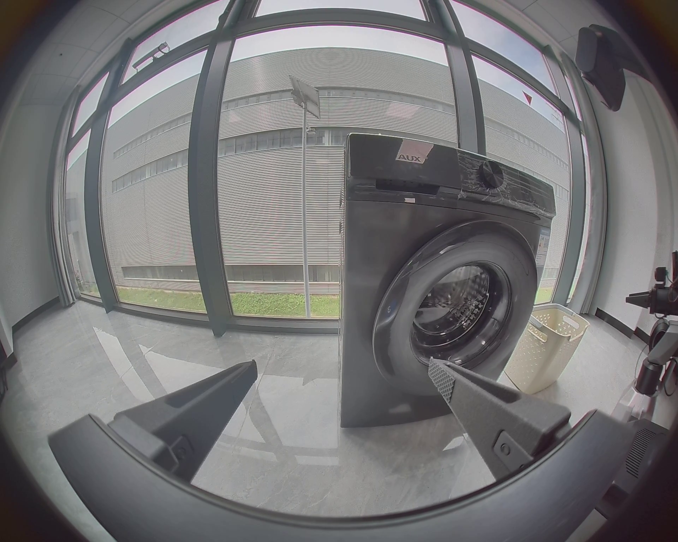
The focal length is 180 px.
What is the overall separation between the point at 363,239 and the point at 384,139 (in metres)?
0.185

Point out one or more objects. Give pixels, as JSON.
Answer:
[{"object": "window wall", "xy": [267, 212]}]

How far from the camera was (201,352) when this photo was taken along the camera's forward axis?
2.694 feet

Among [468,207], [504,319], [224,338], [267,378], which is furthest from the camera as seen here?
[224,338]

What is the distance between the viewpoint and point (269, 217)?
3.090 ft

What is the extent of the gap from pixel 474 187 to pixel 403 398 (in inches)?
22.95

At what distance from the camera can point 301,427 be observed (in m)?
0.516

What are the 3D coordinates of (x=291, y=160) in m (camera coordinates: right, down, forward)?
(-0.242, -0.580, 0.854)

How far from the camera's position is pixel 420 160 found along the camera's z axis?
0.277m

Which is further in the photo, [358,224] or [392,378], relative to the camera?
[392,378]

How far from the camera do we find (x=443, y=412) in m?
0.514

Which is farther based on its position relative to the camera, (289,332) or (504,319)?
(289,332)

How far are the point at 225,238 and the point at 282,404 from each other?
918mm

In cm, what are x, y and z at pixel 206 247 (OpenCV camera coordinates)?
(-70.9, -12.4, 85.7)

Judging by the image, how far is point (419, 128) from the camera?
802mm

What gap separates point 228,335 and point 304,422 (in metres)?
0.742

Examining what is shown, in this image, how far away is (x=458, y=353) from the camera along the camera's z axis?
44.9cm

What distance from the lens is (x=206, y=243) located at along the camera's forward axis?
2.808 ft
